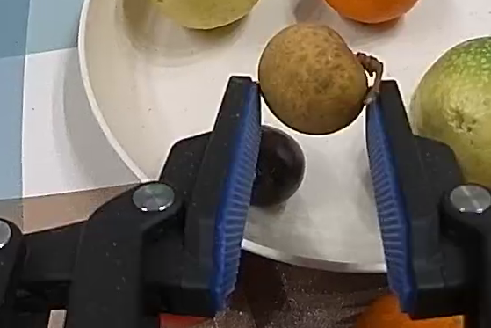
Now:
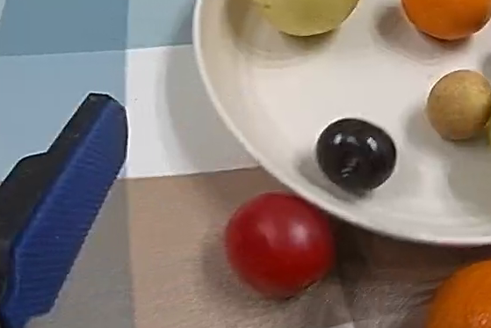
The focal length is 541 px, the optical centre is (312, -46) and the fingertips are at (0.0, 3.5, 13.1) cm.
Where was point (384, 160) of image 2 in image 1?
[290, 170]
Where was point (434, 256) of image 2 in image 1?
[354, 279]
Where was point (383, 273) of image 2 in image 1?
[300, 300]
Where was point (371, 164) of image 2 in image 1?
[274, 176]
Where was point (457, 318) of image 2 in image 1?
out of view
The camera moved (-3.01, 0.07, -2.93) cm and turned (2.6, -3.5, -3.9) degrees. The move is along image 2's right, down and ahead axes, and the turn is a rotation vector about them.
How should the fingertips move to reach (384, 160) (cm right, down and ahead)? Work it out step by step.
Match in image 1: (290, 170)
Lens distortion: too large to triangulate
Estimated depth: about 19.2 cm
Right of the camera: about 2.7 cm
Down from the camera: about 7.7 cm
Offset = (right, down, depth) - fingertips = (2.7, 7.7, 19.2) - (0.0, 3.5, 13.1) = (2.7, 4.2, 6.1) cm
Is that point where the fingertips would close? no
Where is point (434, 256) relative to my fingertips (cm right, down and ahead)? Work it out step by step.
Match in image 1: (354, 279)
Lens distortion: too large to triangulate
Estimated depth: about 18.5 cm
Right of the camera: about 4.8 cm
Down from the camera: about 11.9 cm
Offset = (right, down, depth) - fingertips = (4.8, 11.9, 18.5) - (0.0, 3.5, 13.1) = (4.8, 8.4, 5.4) cm
Is that point where the fingertips would close? no
